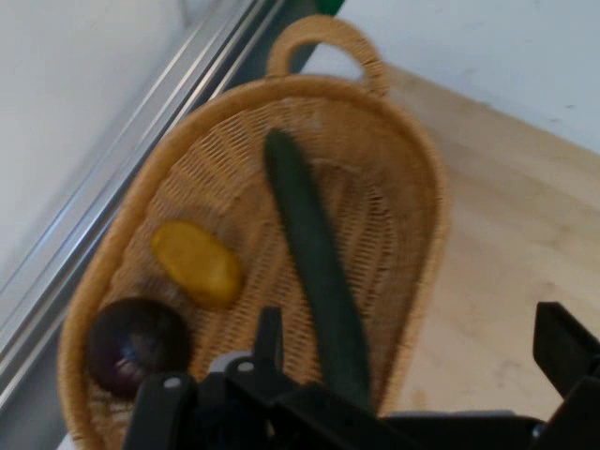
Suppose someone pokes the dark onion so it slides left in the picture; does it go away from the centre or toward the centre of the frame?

away from the centre

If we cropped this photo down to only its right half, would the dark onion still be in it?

no

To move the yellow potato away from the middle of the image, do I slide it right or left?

left

